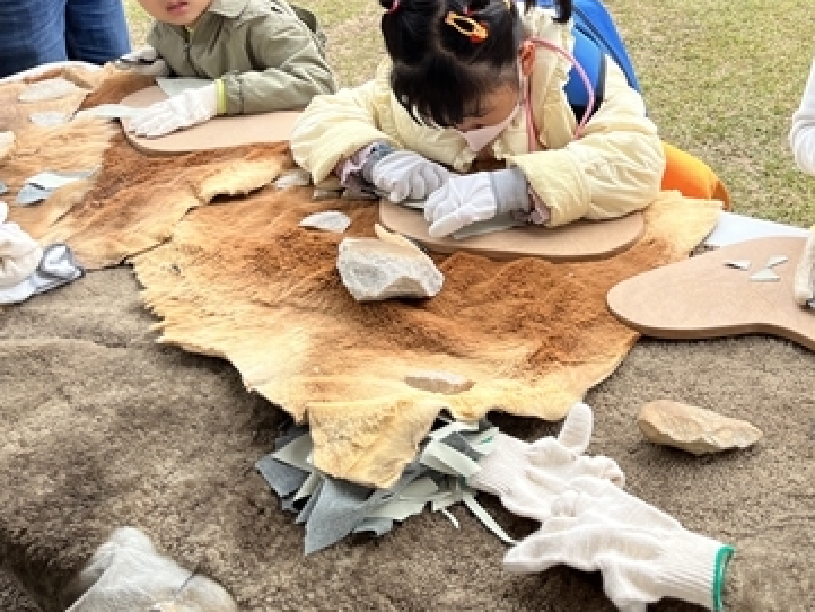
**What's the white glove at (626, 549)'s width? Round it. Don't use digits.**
eight centimetres

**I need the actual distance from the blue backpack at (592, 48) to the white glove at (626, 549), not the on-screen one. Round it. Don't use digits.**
seventy-seven centimetres

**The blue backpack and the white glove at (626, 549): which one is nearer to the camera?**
the white glove

